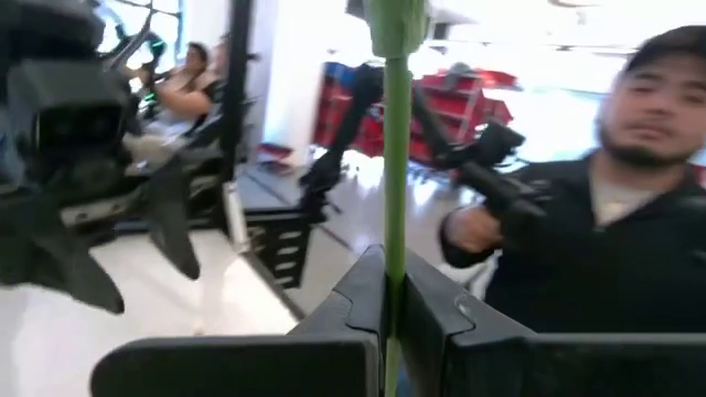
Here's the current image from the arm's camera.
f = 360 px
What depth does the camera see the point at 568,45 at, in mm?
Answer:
4201 millimetres
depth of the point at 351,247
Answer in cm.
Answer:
320.8 centimetres
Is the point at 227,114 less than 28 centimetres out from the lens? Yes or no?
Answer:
No
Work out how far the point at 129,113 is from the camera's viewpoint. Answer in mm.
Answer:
229 millimetres
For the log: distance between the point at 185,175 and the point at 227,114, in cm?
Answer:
48.3 centimetres
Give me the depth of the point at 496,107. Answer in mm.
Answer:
4598 millimetres
